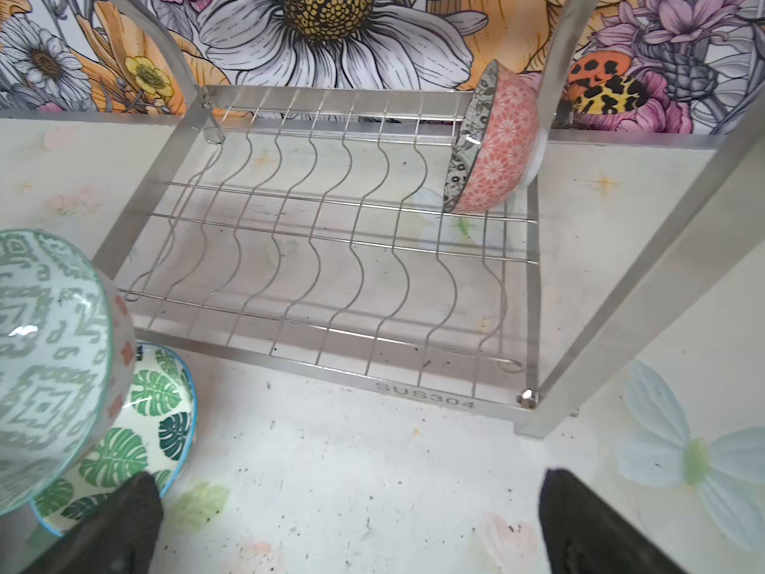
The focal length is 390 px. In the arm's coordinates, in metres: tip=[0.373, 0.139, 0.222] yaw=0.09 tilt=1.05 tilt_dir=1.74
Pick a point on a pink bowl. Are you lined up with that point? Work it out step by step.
Pink bowl: pixel (511, 131)
Where the gripper would land if it went straight down: (392, 526)
Error right in the picture ~ 0.106 m
Error up in the picture ~ 0.218 m
Picture right, in the arm's axes = (cos(yaw), sin(yaw)) = (cos(0.09), sin(0.09)) = (0.996, 0.090)
Picture up, in the arm's axes = (-sin(yaw), cos(yaw)) = (-0.090, 0.996)
Move = error right * picture right + error up * picture up = 0.106 * (0.996, 0.090) + 0.218 * (-0.090, 0.996) = (0.086, 0.227) m
New position = tip + move = (0.373, 0.139) + (0.086, 0.227) = (0.459, 0.366) m
Distance to move = sqrt(0.086**2 + 0.227**2) = 0.243 m
Lined up (within 0.02 m)? 0.243 >= 0.02, so no
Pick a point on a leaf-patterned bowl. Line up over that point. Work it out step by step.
Leaf-patterned bowl: pixel (147, 441)
Where the gripper would land if it went straight down: (392, 526)
Error right in the picture ~ -0.192 m
Error up in the picture ~ 0.057 m
Picture right, in the arm's axes = (cos(yaw), sin(yaw)) = (cos(0.09), sin(0.09)) = (0.996, 0.090)
Picture up, in the arm's axes = (-sin(yaw), cos(yaw)) = (-0.090, 0.996)
Move = error right * picture right + error up * picture up = -0.192 * (0.996, 0.090) + 0.057 * (-0.090, 0.996) = (-0.196, 0.039) m
New position = tip + move = (0.373, 0.139) + (-0.196, 0.039) = (0.177, 0.178) m
Distance to move = sqrt((-0.196)**2 + 0.039**2) = 0.200 m
Already lined up (within 0.02 m)? 0.200 >= 0.02, so no
